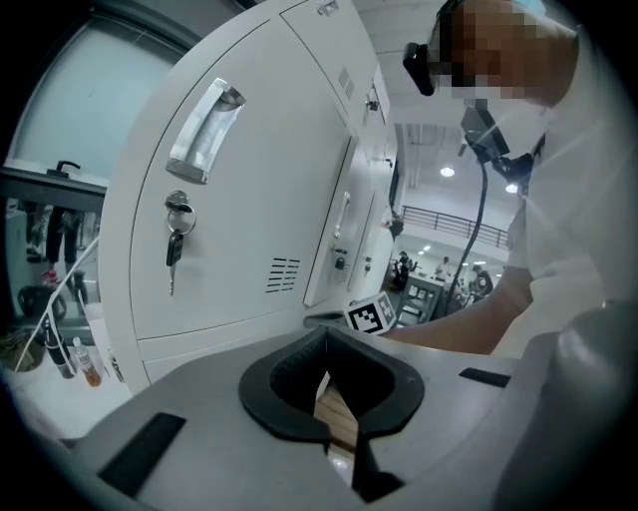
Please determine how far apart the surface at column 312, row 130 and the door at pixel column 334, row 240 are.
=> approximately 22.7 cm
Need depth of the surface at column 307, row 130 from the camera.
=> approximately 20.1 cm
As seen in the photo, which lies farther from the camera: the door at pixel column 334, row 240 or the surface at column 313, row 167?
=> the door at pixel column 334, row 240
What is the depth value of the surface at column 451, row 226?
=> approximately 468.6 cm
From the viewpoint of this shot, is the surface at column 404, row 191 under 700 cm away? Answer yes or no.
=> yes
